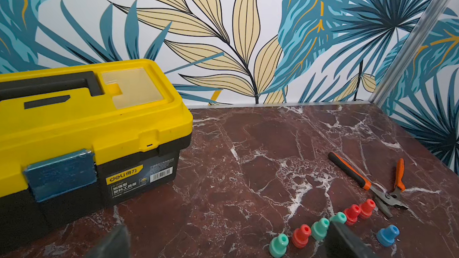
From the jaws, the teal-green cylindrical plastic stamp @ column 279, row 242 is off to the right as seen in the photo.
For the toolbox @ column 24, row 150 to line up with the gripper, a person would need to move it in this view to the right.
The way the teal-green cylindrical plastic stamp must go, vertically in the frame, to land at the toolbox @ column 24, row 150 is up.
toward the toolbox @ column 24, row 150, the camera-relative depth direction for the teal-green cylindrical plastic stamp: closer
